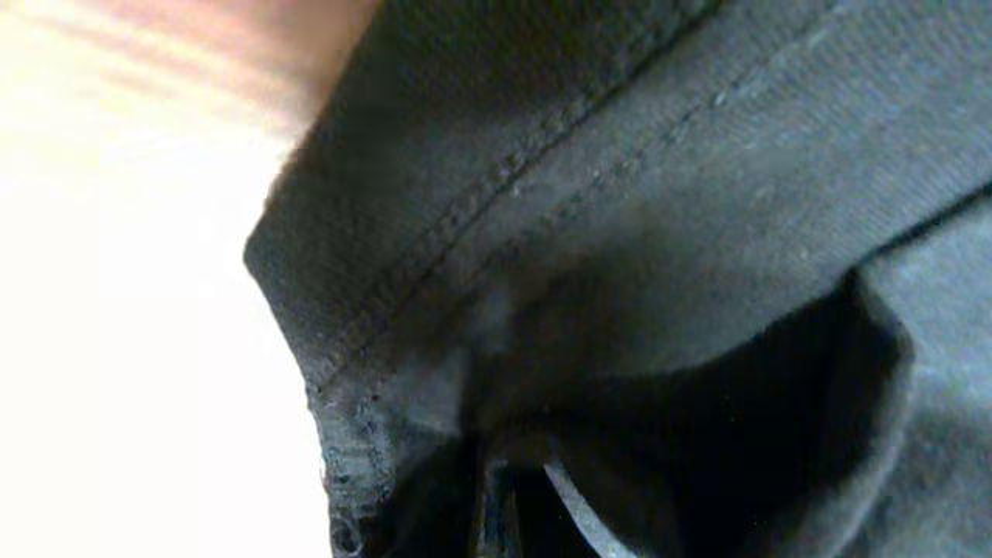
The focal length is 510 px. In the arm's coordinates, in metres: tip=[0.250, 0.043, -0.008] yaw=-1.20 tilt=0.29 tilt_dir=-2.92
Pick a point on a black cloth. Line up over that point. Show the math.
Black cloth: at (617, 254)
Spot straight below the gripper: (495, 422)
Offset right in the image ≈ 0.020 m
Offset up in the image ≈ 0.036 m
Image right, in the arm's axes = (cos(yaw), sin(yaw)) = (cos(-1.20), sin(-1.20)) = (0.362, -0.932)
Image up, in the arm's axes = (-sin(yaw), cos(yaw)) = (0.932, 0.362)
Move = offset right × image right + offset up × image up = 0.020 × (0.362, -0.932) + 0.036 × (0.932, 0.362) = (0.041, -0.006) m
Target = tip + move = (0.250, 0.043) + (0.041, -0.006) = (0.291, 0.037) m
Distance to move = √(0.041² + (-0.006)²) = 0.041 m
Lined up to begin with (within 0.02 m)? 0.041 ≥ 0.02, so no
